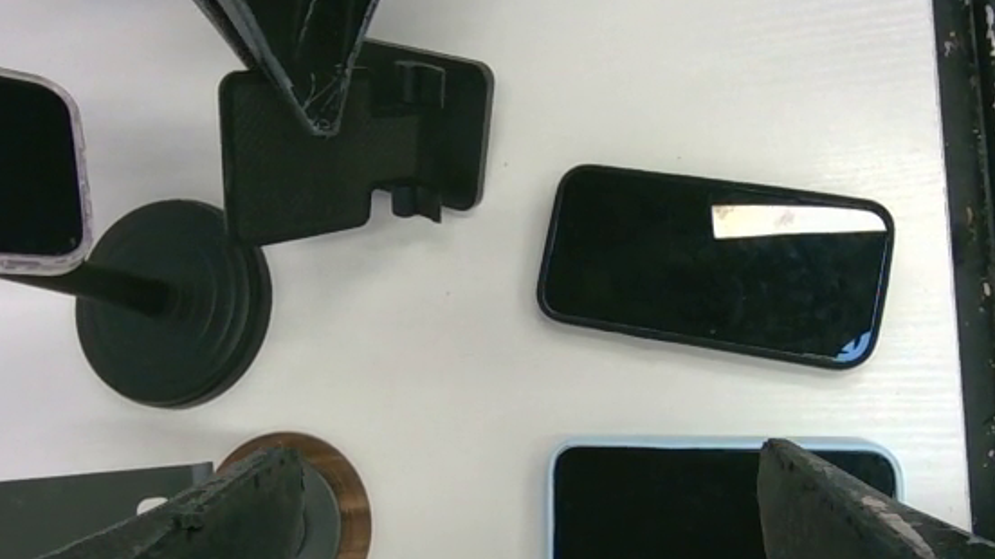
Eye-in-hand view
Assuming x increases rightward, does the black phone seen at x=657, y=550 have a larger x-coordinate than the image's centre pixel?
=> Yes
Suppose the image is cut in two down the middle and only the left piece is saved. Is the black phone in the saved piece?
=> No
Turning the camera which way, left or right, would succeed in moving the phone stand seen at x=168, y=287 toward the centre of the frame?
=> Left
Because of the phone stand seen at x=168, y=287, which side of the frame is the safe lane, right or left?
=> Right
